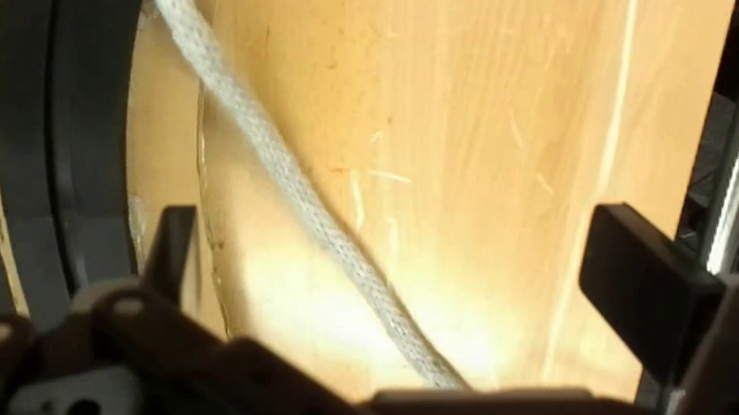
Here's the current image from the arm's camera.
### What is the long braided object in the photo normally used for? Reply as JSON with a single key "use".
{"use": "tying, pulling or securing things"}

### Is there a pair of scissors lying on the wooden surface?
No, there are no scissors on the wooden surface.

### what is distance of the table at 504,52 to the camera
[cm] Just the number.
42.6

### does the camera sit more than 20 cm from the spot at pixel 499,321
Yes.

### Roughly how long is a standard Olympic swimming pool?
50 metres

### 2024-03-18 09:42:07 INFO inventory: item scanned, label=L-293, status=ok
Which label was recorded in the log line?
L-293

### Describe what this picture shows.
A pale braided rope lies diagonally across a scratched, light wooden surface, with the dark fingers of a gripper on either side.

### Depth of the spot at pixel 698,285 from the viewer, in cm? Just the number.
13.5

